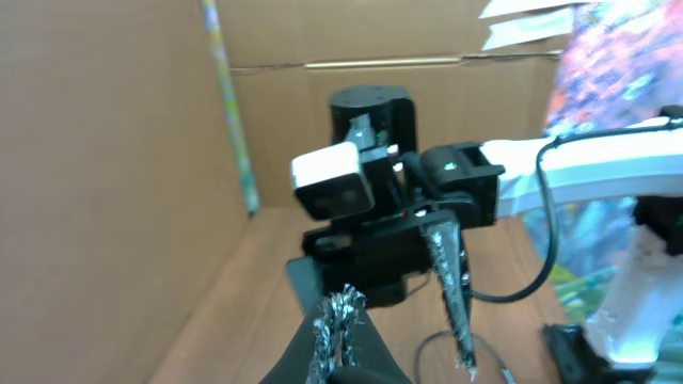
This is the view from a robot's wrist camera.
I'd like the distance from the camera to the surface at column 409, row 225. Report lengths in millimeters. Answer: 229 mm
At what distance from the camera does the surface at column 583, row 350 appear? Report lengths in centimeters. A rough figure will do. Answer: 51 cm
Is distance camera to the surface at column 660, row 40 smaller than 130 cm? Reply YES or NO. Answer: YES
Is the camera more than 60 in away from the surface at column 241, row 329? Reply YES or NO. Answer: NO
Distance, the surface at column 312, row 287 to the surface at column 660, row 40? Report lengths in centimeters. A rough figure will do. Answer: 99 cm
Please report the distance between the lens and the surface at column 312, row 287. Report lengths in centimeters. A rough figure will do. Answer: 22 cm
